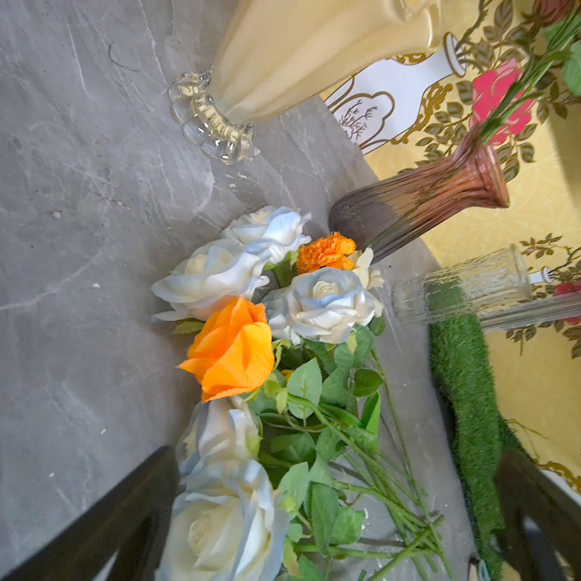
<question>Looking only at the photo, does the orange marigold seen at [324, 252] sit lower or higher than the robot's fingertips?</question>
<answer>Higher.</answer>
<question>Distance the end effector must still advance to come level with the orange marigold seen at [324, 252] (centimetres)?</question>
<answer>27.6 centimetres.</answer>
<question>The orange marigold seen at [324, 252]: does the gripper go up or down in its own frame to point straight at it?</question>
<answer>Down.</answer>
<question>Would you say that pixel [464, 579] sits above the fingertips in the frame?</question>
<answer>No.</answer>
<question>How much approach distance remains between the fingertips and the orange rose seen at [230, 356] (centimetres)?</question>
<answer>10.1 centimetres.</answer>
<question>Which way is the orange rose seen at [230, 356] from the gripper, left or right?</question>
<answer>Left.</answer>
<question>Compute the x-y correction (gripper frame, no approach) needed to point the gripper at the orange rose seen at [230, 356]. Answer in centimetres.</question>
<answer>6.4 centimetres left, 4.3 centimetres down.</answer>
